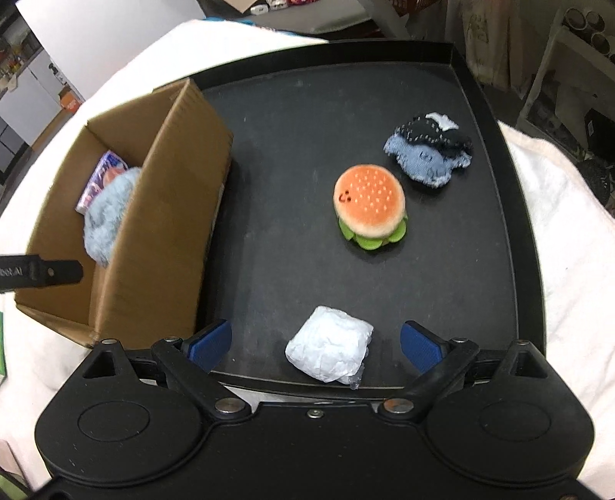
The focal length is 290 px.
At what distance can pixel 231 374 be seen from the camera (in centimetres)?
18.8

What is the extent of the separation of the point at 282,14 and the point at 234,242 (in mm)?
593

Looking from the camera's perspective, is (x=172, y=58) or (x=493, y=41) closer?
(x=493, y=41)

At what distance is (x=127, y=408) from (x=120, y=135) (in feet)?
0.911

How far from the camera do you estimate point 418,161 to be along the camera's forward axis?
19.8cm

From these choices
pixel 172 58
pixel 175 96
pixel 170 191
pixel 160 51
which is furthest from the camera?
pixel 160 51

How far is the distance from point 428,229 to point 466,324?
0.242ft

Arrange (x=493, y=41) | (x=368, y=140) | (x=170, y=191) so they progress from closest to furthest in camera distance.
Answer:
(x=170, y=191), (x=368, y=140), (x=493, y=41)

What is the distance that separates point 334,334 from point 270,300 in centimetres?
6.4

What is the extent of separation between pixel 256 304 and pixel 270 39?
1.295ft

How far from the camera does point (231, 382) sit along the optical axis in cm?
17.9

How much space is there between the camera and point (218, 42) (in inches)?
15.56

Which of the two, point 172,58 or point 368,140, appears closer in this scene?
point 368,140

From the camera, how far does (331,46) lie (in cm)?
26.6

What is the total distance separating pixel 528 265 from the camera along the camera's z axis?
15.6 cm

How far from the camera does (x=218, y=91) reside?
31.5 centimetres

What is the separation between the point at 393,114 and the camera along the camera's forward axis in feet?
0.803

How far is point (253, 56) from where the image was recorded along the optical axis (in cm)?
28.1

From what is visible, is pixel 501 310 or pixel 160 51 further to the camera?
pixel 160 51

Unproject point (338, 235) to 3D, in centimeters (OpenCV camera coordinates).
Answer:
(1.7, -1.3, 21.0)

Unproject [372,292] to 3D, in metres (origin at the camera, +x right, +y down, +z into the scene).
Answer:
(0.038, 0.026, 0.191)

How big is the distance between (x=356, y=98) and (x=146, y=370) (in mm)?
287

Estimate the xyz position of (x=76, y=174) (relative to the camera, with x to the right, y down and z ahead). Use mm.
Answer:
(-235, -77, 201)
